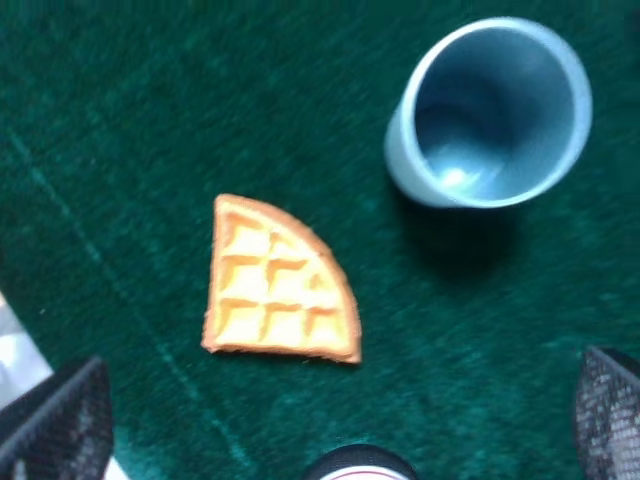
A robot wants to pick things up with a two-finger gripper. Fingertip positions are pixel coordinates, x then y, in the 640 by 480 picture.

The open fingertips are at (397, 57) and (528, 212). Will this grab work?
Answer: Yes

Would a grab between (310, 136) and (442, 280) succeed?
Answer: No

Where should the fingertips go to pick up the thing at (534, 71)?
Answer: [[434, 29], [522, 215]]

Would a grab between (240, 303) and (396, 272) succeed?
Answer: No

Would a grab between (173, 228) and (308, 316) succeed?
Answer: No

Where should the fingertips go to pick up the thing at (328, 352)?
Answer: [[264, 355], [278, 196]]

